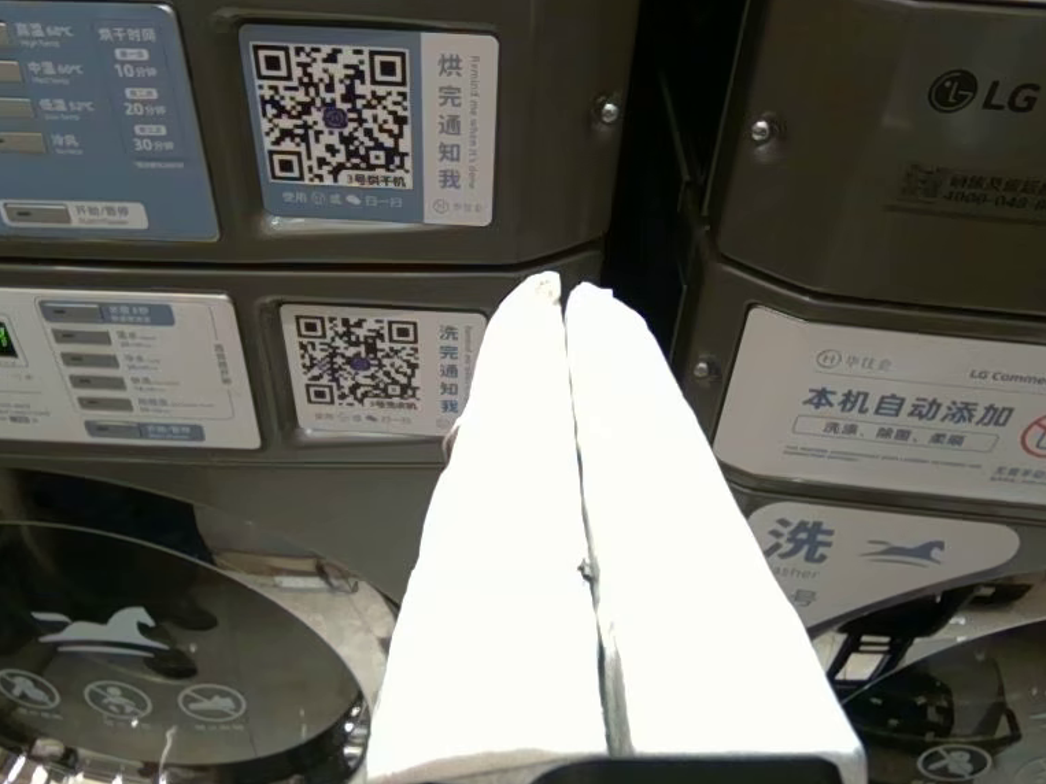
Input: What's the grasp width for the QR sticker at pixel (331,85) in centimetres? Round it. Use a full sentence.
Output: For the QR sticker at pixel (331,85), the width is 6cm.
